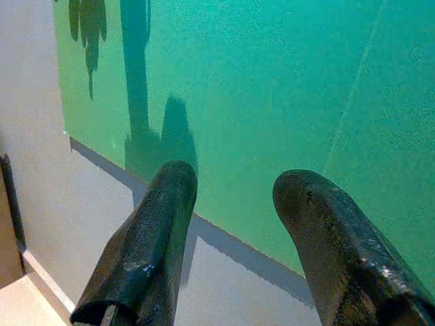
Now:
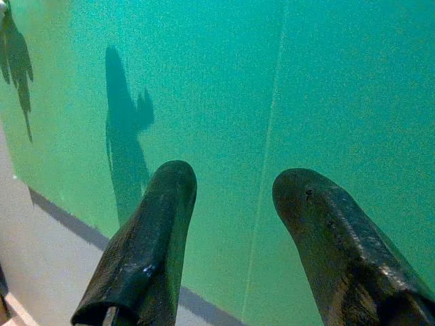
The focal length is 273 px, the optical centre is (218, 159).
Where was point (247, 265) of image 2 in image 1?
hidden
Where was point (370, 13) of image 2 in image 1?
out of view
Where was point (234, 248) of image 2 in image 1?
hidden
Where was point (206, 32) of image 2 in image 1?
out of view
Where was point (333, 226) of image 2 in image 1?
on the gripper
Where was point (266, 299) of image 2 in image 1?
hidden
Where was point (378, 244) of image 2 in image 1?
on the gripper
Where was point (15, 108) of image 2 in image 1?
[79, 66]
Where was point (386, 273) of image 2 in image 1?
on the gripper
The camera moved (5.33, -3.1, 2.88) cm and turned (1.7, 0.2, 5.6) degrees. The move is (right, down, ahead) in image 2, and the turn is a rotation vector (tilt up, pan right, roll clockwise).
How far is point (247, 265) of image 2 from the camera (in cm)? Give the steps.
Same point in image 1: hidden, so can't triangulate
Estimated depth ≈ 17.5 cm
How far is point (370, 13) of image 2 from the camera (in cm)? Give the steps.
Same point in image 1: out of view, so can't triangulate
Estimated depth ≈ 10.6 cm
